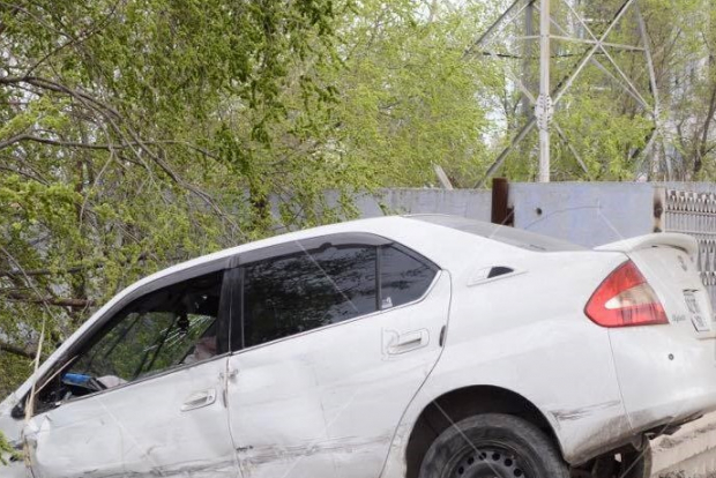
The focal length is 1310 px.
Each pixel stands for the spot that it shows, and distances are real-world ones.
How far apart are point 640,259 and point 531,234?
0.86m

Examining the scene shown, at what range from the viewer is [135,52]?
30.8 feet

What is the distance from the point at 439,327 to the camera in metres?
6.45

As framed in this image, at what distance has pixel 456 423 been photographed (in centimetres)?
632

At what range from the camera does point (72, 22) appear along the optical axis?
919cm

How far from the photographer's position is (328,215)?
10.7 meters

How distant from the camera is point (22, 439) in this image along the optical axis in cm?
732

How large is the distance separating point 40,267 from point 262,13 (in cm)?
261

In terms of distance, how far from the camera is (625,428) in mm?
6124

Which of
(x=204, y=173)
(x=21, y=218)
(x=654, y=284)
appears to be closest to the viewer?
(x=654, y=284)

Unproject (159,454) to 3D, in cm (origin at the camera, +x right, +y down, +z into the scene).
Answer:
(-105, 115, 698)

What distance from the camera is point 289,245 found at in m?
7.02

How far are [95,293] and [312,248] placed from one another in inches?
109

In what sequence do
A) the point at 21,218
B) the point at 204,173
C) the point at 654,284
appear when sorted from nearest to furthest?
the point at 654,284
the point at 21,218
the point at 204,173

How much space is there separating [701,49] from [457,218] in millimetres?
33458

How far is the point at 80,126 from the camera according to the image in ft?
33.0

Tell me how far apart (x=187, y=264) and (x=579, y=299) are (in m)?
2.21

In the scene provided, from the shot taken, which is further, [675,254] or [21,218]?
[21,218]

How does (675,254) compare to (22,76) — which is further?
(22,76)

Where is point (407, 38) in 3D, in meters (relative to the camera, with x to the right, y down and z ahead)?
(1.07, -4.37, 28.83)

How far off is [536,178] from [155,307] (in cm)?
2951

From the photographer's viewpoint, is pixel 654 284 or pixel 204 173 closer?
pixel 654 284

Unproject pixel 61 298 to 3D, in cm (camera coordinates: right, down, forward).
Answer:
(-204, 41, 910)
